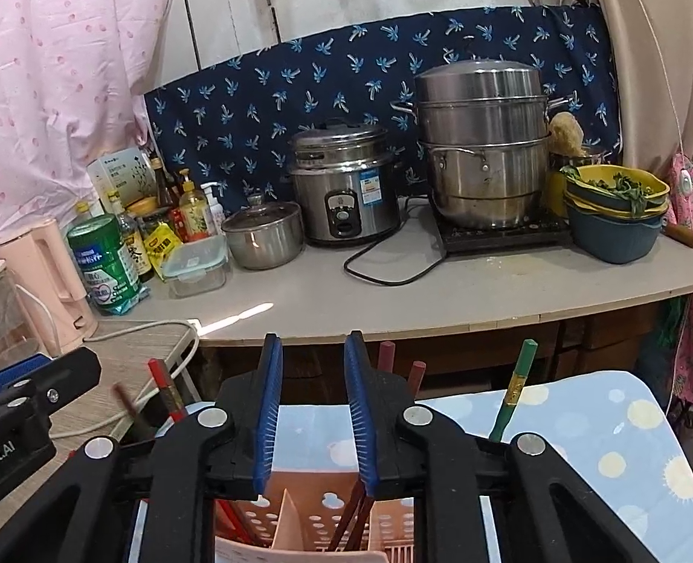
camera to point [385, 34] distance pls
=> Roughly 84.5 centimetres.
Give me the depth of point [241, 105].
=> Depth: 98.9 centimetres.
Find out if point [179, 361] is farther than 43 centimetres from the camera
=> Yes
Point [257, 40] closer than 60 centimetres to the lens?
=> No
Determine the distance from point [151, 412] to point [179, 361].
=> It's about 10.0 centimetres.
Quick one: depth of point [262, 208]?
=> Point [262, 208] sits about 82.6 centimetres away.
